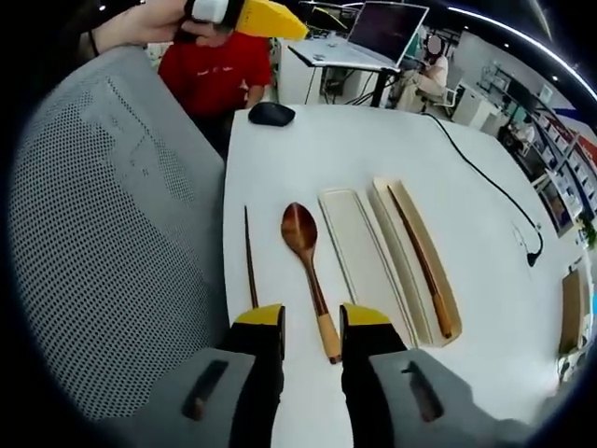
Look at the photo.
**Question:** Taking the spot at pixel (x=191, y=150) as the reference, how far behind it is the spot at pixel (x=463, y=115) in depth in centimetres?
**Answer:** 202.9 centimeters

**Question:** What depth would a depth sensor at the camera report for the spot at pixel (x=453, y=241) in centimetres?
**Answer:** 24.4 centimeters

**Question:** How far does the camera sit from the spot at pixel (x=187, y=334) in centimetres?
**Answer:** 13.6 centimeters

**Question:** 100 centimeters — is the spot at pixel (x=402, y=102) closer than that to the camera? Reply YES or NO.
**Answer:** NO

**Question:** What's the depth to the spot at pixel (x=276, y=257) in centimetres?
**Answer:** 21.6 centimeters

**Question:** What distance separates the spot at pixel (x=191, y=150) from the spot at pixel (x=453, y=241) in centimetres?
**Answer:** 39.8 centimeters

